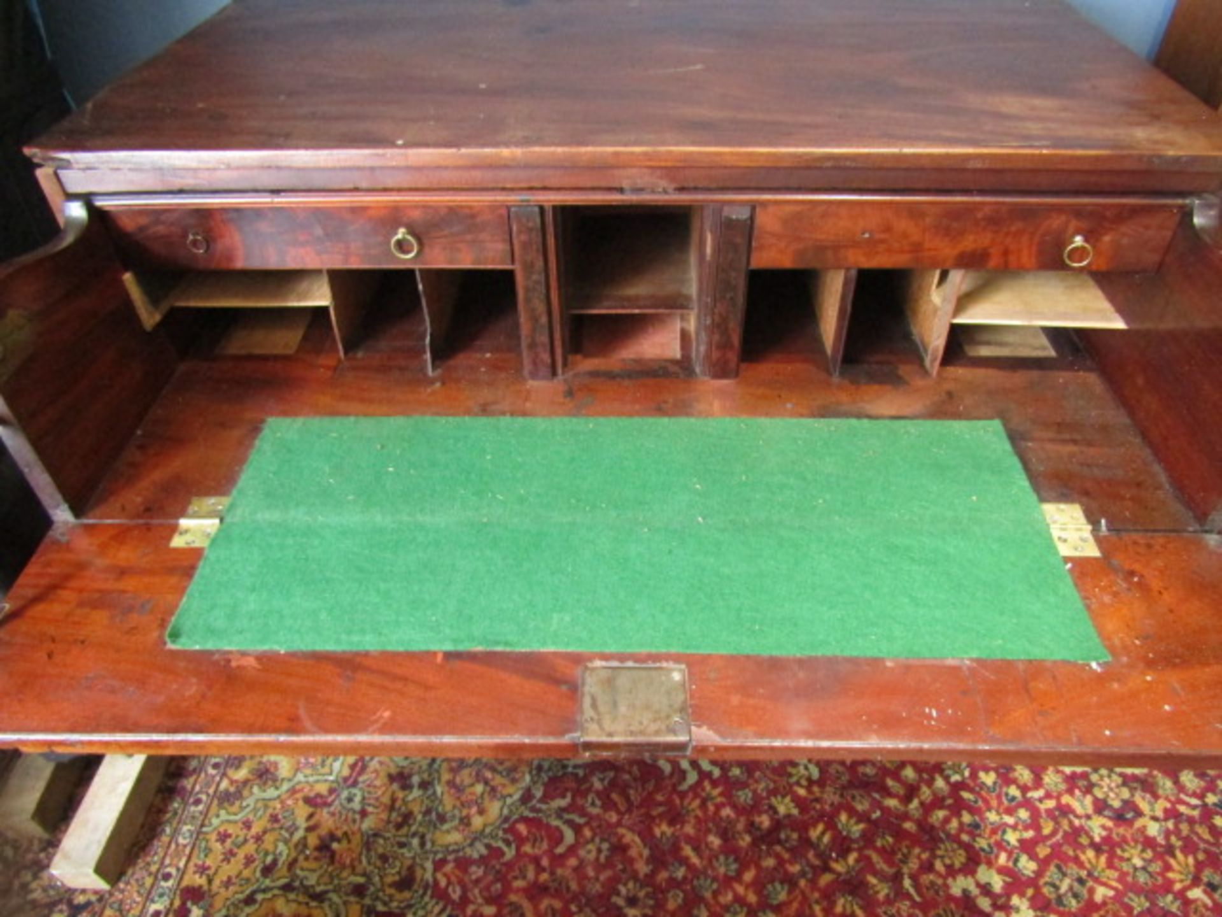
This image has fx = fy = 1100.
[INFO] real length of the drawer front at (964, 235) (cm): 38.6
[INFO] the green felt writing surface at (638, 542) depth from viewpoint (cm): 97.0
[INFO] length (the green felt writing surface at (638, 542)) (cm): 73.5
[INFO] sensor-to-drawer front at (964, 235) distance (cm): 102.0
